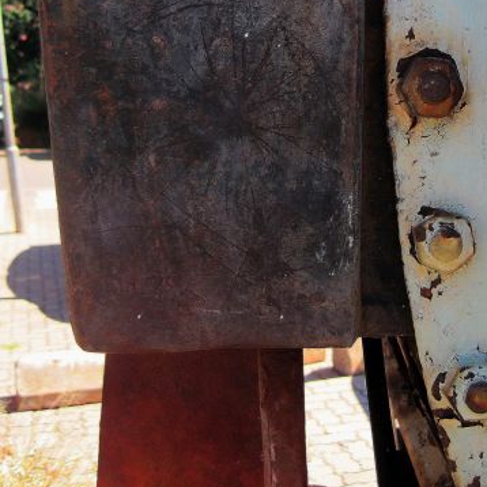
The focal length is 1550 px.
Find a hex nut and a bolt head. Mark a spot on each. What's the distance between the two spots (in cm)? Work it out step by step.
Hex nut: at (475, 389), depth: about 79.8 cm
Bolt head: at (442, 242), depth: about 80.2 cm
Gap in the image plane: about 7.7 cm
Depth gap = 80.2 - 79.8 = 0.4 cm
Total distance = sqrt(gap in the image plane^2 + depth gap^2) = sqrt(7.7^2 + 0.4^2) = 7.7 cm
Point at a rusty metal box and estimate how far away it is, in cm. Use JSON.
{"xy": [204, 21], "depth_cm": 78.8}
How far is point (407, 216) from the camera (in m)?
0.808
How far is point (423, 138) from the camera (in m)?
0.808
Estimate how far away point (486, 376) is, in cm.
80.1
